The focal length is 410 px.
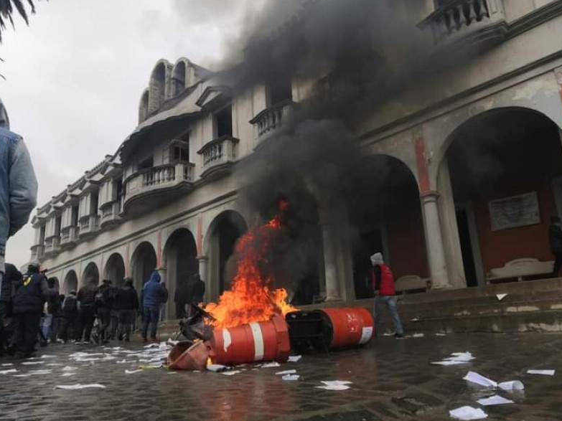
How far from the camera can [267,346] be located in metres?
5.80

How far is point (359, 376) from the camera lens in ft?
14.2

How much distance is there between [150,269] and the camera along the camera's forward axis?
23.0 m

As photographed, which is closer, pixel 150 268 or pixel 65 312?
pixel 65 312

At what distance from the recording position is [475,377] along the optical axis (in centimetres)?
379

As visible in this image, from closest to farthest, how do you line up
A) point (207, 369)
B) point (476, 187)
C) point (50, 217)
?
1. point (207, 369)
2. point (476, 187)
3. point (50, 217)

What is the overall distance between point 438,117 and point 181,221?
12.0m

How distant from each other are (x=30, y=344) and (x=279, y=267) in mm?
5512

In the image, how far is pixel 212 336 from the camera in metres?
5.66

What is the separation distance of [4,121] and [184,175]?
15045mm

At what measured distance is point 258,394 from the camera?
12.2 feet

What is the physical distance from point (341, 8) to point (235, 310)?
28.5 feet

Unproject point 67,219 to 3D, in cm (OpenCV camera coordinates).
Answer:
(-1556, 63, 3007)

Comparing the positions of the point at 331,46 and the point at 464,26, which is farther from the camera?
the point at 331,46

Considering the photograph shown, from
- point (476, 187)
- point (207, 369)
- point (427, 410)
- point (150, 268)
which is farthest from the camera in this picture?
point (150, 268)

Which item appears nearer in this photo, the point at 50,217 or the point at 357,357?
the point at 357,357

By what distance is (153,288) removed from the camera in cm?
1226

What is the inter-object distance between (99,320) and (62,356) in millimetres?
5303

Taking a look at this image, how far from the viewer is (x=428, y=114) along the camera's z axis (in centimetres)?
1071

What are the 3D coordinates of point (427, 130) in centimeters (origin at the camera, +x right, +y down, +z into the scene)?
(380, -209, 1070)

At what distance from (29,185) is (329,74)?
34.7 ft

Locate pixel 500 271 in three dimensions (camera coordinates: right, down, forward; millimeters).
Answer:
(6233, 1731, 11696)

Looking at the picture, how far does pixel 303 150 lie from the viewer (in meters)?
11.0
